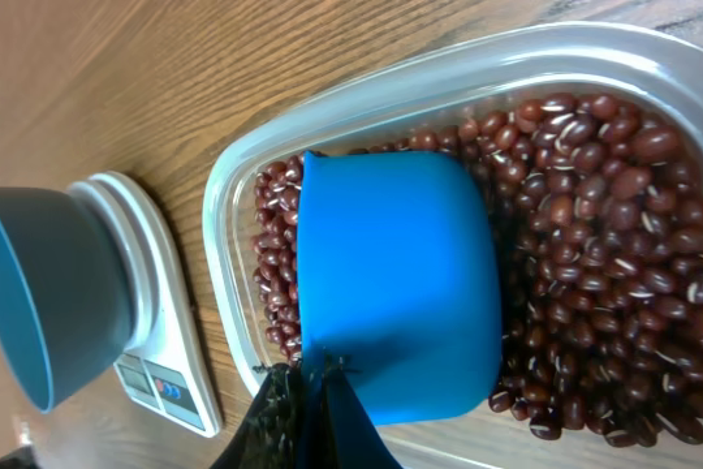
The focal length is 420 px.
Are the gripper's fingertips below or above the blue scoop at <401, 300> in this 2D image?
Below
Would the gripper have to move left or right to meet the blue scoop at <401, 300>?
Right
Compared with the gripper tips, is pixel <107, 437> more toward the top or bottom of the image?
Bottom
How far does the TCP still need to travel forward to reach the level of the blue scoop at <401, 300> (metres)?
0.014m
